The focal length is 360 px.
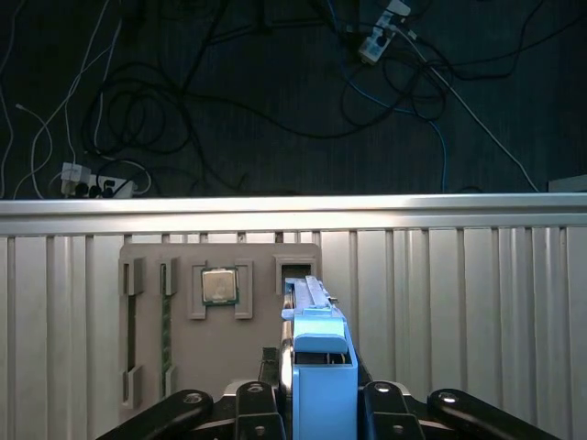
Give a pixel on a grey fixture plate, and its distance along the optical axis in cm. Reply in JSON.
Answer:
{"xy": [266, 321], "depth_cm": 37.4}

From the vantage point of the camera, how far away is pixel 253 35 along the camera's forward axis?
4.052ft

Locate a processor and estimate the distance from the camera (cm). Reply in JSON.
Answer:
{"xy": [220, 286], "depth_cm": 36.3}

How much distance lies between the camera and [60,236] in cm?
37.8

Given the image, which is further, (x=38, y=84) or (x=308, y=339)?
(x=38, y=84)

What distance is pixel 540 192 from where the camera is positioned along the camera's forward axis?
126.6 centimetres

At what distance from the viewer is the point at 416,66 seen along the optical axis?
1259 mm

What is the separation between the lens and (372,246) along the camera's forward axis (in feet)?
1.29

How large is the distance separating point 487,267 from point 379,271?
12.1 centimetres

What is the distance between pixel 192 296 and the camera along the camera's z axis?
1.194 feet

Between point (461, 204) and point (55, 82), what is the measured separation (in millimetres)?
1369

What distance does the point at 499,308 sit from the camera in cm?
39.7

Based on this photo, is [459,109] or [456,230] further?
[459,109]

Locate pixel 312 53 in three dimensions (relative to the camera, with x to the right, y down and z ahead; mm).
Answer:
(65, -590, 1246)

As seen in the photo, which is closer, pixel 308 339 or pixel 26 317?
pixel 308 339

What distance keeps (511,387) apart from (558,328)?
8.3 cm

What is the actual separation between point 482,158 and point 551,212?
0.97 metres

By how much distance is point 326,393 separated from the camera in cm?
11.3

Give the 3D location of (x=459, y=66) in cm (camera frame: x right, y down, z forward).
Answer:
(58.1, -55.5, 126.2)
